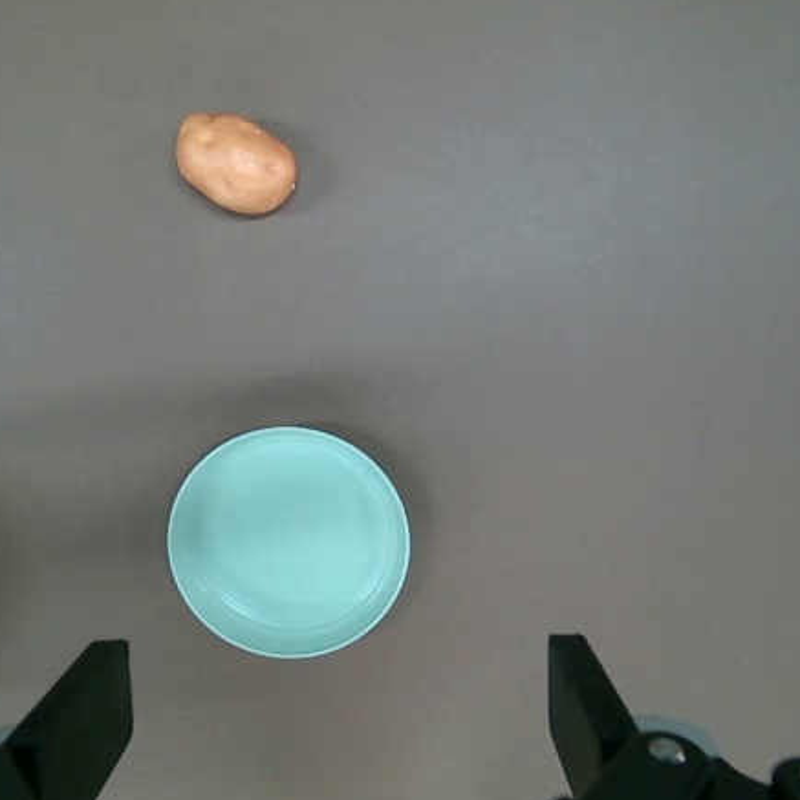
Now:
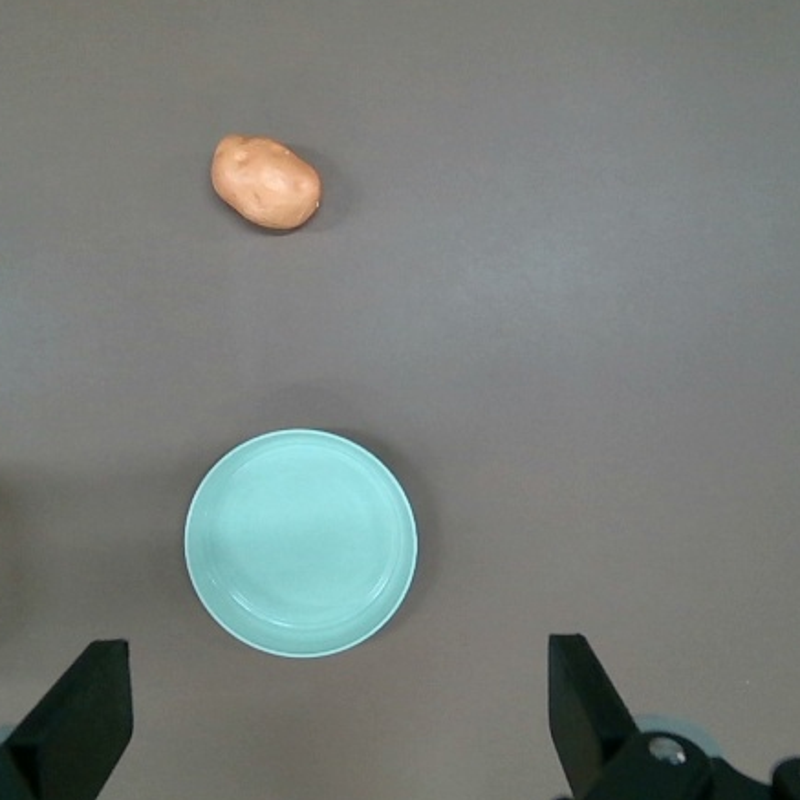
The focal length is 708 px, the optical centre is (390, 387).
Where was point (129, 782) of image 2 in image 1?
[124, 785]
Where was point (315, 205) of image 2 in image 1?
[291, 188]
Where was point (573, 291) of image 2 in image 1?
[568, 272]
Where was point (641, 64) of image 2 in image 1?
[639, 23]
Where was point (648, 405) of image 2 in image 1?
[647, 389]
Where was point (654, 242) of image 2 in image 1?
[653, 217]
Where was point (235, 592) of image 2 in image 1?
[223, 594]
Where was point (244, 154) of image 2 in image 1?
[211, 135]
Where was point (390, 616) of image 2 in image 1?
[384, 614]
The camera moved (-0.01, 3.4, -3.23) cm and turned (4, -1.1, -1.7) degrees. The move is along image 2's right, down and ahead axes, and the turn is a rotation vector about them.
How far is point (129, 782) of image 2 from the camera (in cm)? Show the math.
In image 1: (124, 785)
Lens distortion: small
Corrected for the turn = (124, 785) rotated by (-4, 1.1, 1.7) degrees = (116, 841)
Parallax in y = 841 - 782 = 59 px
Pixels from centre = 841 - 387 = 454 px
Depth = (focal length * move down - pixels from centre * move ahead) / parallax = (708 * 3.4 - 454 * (-3.23)) / 59 = (2407.2 - (-1466.42)) / 59 = 3873.62 / 59 = 65.7 cm
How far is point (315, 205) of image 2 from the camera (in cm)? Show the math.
In image 1: (291, 188)
Lens distortion: small
Corrected for the turn = (291, 188) rotated by (-4, 1.1, 1.7) degrees = (311, 238)
Parallax in y = 238 - 205 = 33 px
Pixels from centre = 238 - 387 = -149 px
Depth = (focal length * move down - pixels from centre * move ahead) / parallax = (708 * 3.4 - (-149) * (-3.23)) / 33 = (2407.2 - 481.27) / 33 = 1925.93 / 33 = 58.4 cm
